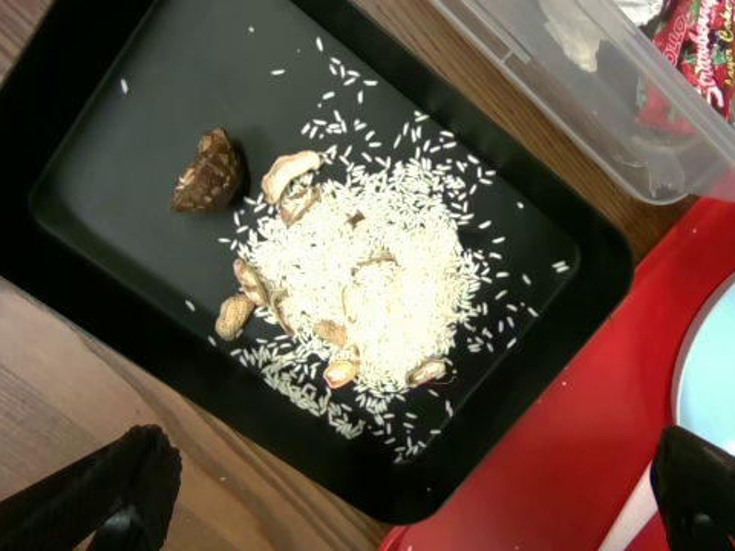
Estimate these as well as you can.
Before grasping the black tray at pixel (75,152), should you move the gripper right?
No.
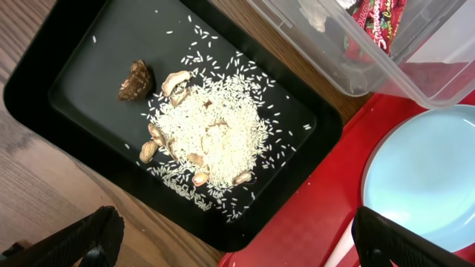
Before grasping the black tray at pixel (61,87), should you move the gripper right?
No.
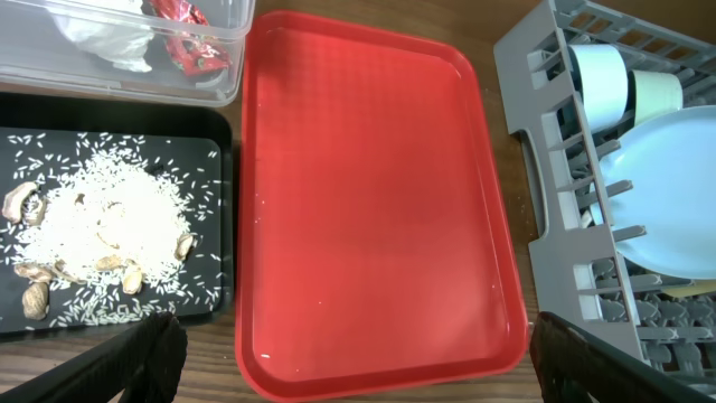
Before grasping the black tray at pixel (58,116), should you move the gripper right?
No.
